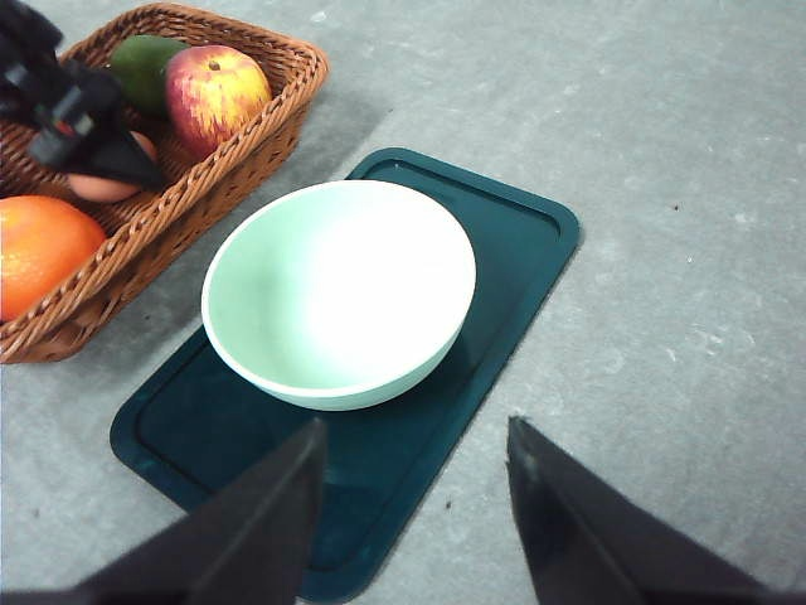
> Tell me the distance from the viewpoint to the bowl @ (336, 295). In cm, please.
~33.7cm
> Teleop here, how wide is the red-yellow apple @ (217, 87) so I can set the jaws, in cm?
~6.6cm
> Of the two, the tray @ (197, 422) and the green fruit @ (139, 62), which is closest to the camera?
the tray
